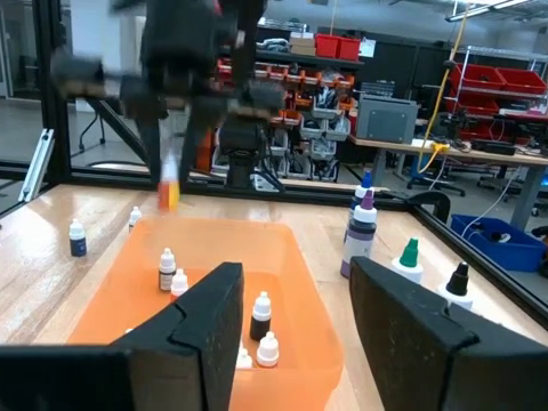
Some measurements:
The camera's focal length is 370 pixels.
the spot at column 422, row 204 observed depth - 788 millimetres
the spot at column 337, row 129 observed depth - 2230 millimetres
the spot at column 51, row 145 observed depth - 673 millimetres
the spot at column 159, row 64 observed depth - 256 millimetres
